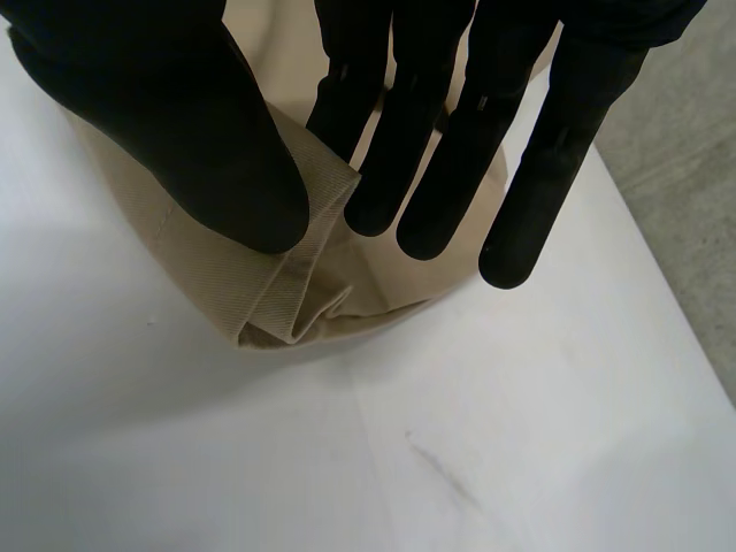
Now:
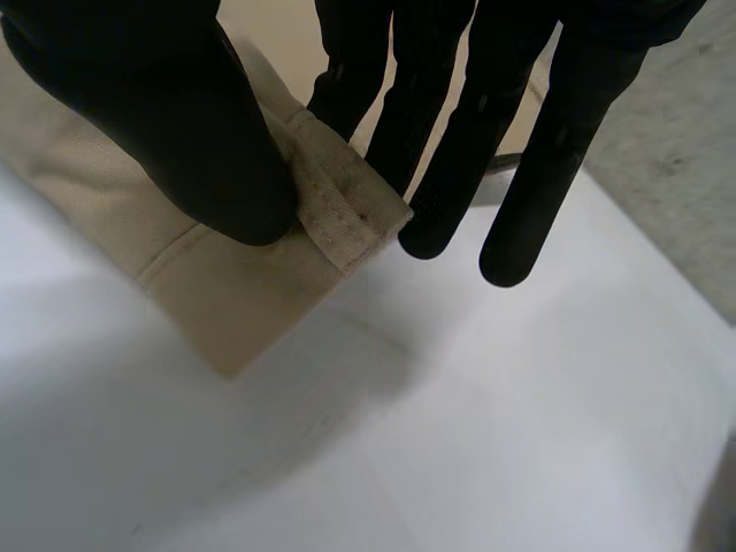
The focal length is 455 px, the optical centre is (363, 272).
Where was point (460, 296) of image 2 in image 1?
[530, 439]
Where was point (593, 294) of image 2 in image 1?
[653, 449]
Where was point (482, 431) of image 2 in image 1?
out of view
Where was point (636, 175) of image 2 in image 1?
[728, 311]
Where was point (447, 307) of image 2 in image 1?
[516, 450]
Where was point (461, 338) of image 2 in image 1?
[521, 484]
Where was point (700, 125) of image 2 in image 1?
out of view
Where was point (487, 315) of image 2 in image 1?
[549, 463]
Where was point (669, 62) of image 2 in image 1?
out of view
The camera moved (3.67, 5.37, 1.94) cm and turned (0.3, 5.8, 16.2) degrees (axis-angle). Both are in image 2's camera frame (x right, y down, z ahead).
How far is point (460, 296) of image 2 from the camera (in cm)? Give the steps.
Same point in image 1: (530, 439)
Lens distortion: small
With the camera's turn undone = (530, 439) rotated by (-0.3, -5.8, -16.2) degrees = (519, 391)
Disparity in y = 391 - 296 = 95 px
Pixels from centre = 391 - 272 = 119 px
Depth = (focal length * move down - pixels from centre * move ahead) / disparity = (455 * 5.37 - 119 * 1.94) / 95 = (2443.35 - 230.86) / 95 = 2212.49 / 95 = 23.3 cm
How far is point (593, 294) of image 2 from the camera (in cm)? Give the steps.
Same point in image 1: (653, 449)
Lens distortion: small
With the camera's turn undone = (653, 449) rotated by (-0.3, -5.8, -16.2) degrees = (628, 364)
Disparity in y = 364 - 294 = 70 px
Pixels from centre = 364 - 272 = 92 px
Depth = (focal length * move down - pixels from centre * move ahead) / disparity = (455 * 5.37 - 92 * 1.94) / 70 = (2443.35 - 178.48) / 70 = 2264.87 / 70 = 32.4 cm
